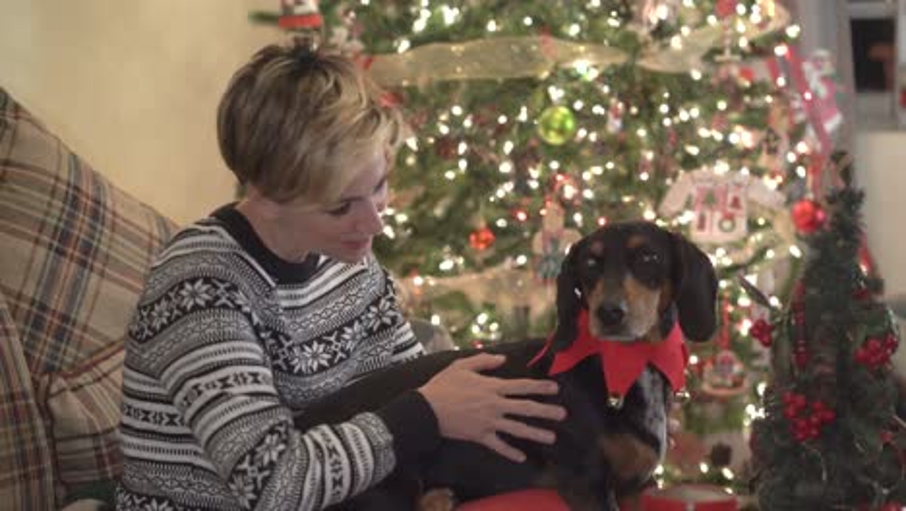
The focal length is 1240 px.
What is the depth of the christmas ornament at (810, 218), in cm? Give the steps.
Endpoints: (807, 198), (807, 234)
Real span ≈ 10.5 cm
Span in the image = 234 − 198 = 36 px
Depth = focal length × real span ÷ span in the image = 1240 × 10.5 ÷ 36 = 361.7 cm
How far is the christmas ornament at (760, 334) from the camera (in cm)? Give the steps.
Endpoints: (763, 318), (763, 346)
Real span ≈ 4.1 cm
Span in the image = 346 − 318 = 28 px
Depth = focal length × real span ÷ span in the image = 1240 × 4.1 ÷ 28 = 181.6 cm
